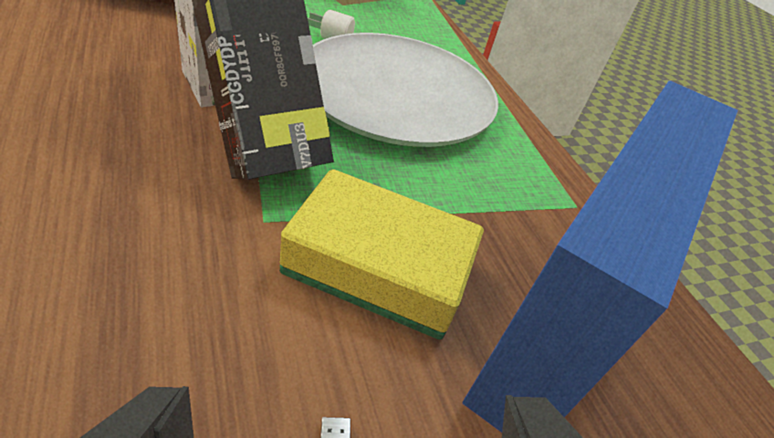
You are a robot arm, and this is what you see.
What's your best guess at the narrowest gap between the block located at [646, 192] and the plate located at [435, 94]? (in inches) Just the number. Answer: 3.8
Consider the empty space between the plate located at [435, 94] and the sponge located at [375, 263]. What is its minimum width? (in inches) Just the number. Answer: 2.7
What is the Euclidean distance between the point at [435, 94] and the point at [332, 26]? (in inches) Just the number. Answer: 4.6
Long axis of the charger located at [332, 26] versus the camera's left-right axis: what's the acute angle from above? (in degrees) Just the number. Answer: 18
